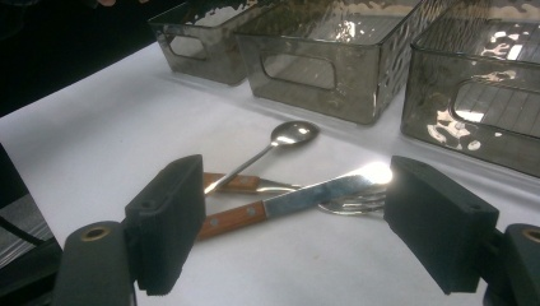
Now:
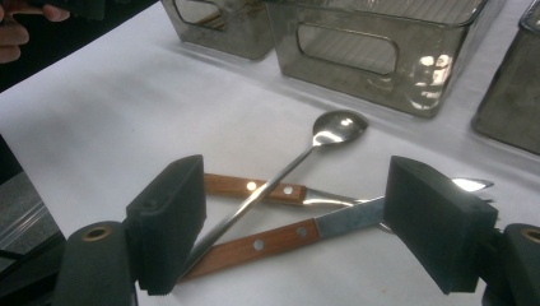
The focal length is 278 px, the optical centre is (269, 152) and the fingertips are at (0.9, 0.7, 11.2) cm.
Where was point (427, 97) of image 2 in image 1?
[363, 107]
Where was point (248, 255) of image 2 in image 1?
[205, 230]
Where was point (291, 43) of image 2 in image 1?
[258, 68]
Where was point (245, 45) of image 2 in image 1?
[224, 72]
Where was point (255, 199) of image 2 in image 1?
[215, 187]
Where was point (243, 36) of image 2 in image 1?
[223, 65]
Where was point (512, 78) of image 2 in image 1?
[417, 87]
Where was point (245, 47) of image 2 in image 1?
[224, 74]
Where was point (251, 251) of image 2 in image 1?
[207, 227]
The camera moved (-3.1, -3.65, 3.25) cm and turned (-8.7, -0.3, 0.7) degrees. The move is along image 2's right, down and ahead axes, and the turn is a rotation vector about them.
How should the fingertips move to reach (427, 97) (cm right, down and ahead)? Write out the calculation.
Match in image 1: (363, 107)
Lens distortion: small
With the camera's turn undone = (363, 107) rotated by (8.7, 0.3, -0.7) degrees = (367, 61)
Parallax in x = 367 − 427 = -60 px
Pixels from centre = 367 − 269 = 98 px
Depth = (focal length × move right − pixels from centre × move ahead) ÷ parallax = (278 × (-3.1) − 98 × 3.25) ÷ (-60) = (-861.8 − 318.5) ÷ (-60) = -1180.3 ÷ (-60) = 19.7 cm
Right of the camera = (x − centre x) × depth ÷ focal length = (427 − 269) × 19.7 ÷ 278 = 11.2 cm
Down from the camera = (y − centre y) × depth ÷ focal length = (97 − 152) × 19.7 ÷ 278 = -3.9 cm
From the fingertips = (right, down, depth) − fingertips = (11.2, -3.9, 19.7) − (0.9, 0.7, 11.2) = (10.3, -4.6, 8.5) cm
If I closed now, would that point be between the fingertips? no
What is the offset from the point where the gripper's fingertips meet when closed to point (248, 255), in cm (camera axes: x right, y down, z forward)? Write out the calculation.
Match in image 1: (205, 230)
Lens distortion: small
With the camera's turn undone = (205, 230) rotated by (8.7, 0.3, -0.7) degrees = (209, 187)
Parallax in y = 187 − 255 = -68 px
Pixels from centre = 187 − 152 = 35 px
Depth = (focal length × move down − pixels from centre × move ahead) ÷ parallax = (278 × (-3.65) − 35 × 3.25) ÷ (-68) = (-1014.7 − 113.75) ÷ (-68) = -1128.45 ÷ (-68) = 16.6 cm
Right of the camera = (x − centre x) × depth ÷ focal length = (248 − 269) × 16.6 ÷ 278 = -1.3 cm
Down from the camera = (y − centre y) × depth ÷ focal length = (255 − 152) × 16.6 ÷ 278 = 6.2 cm
From the fingertips = (right, down, depth) − fingertips = (-1.3, 6.2, 16.6) − (0.9, 0.7, 11.2) = (-2.2, 5.5, 5.4) cm
If I closed now, would that point be between the fingertips? no
